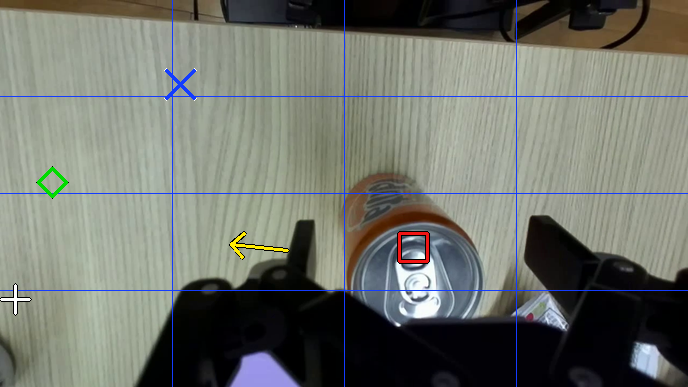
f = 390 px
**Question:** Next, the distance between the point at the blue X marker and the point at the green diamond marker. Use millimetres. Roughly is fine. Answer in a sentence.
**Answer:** The 3D distance between the point at the blue X marker and the point at the green diamond marker comes to 104 mm.

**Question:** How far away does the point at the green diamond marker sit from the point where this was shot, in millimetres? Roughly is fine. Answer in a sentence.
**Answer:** The depth of the point at the green diamond marker is 248 mm.

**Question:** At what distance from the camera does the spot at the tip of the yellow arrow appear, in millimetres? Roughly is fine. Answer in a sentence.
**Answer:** By my estimate, the spot at the tip of the yellow arrow is 260 mm from the camera.

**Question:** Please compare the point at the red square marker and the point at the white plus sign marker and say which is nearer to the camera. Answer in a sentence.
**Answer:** Measured from the camera, the closer of the point at the red square marker and the point at the white plus sign marker is the point at the red square marker.

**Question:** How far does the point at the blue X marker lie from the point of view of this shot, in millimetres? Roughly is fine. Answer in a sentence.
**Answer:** The point at the blue X marker appears at a camera distance of 237 mm.

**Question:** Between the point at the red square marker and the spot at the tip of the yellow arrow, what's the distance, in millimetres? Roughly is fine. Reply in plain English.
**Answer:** Straight-line distance, the point at the red square marker to the spot at the tip of the yellow arrow: 150 mm.

